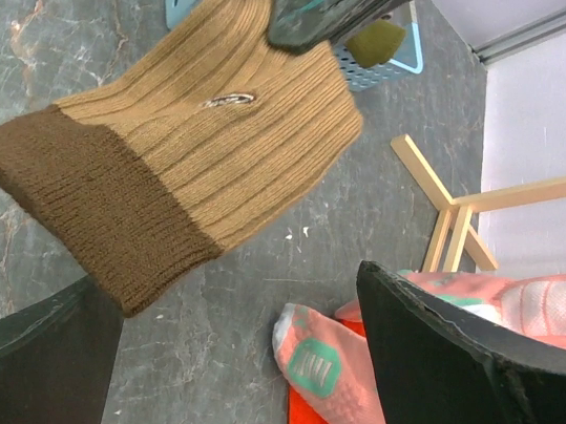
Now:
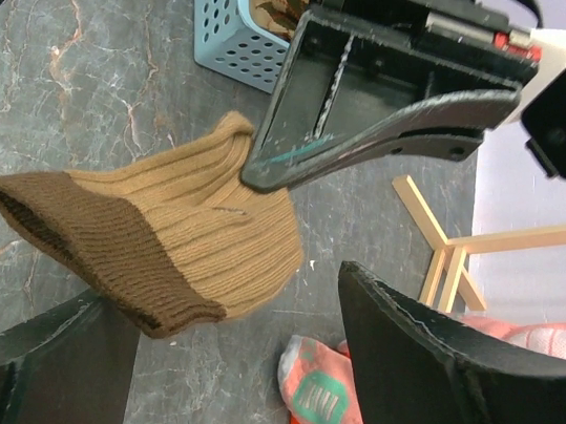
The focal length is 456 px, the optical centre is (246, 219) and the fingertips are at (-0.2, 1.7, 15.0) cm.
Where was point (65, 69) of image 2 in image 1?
[27, 44]
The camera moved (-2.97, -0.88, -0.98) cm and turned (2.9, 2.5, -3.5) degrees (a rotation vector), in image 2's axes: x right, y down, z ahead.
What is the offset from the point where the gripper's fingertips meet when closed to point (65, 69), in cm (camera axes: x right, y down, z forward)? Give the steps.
Match in image 1: (27, 44)
Lens distortion: small
Corrected for the turn = (27, 44) rotated by (-2.9, -2.5, 3.5) degrees = (17, 53)
Disparity in x = 17 − 65 = -48 px
Pixels from centre = 17 − 246 = -229 px
Depth = (focal length × move right − pixels from centre × move ahead) / disparity = (456 × (-2.97) − (-229) × (-0.98)) / (-48) = (-1354.32 − 224.42) / (-48) = -1578.74 / (-48) = 32.9 cm
Right of the camera ≈ -13.2 cm
Down from the camera ≈ -11.0 cm
From the fingertips = (right, down, depth) − fingertips = (-13.2, -11.0, 32.9) − (-0.2, 1.7, 15.0) = (-13.0, -12.7, 17.9) cm
Between the fingers? no
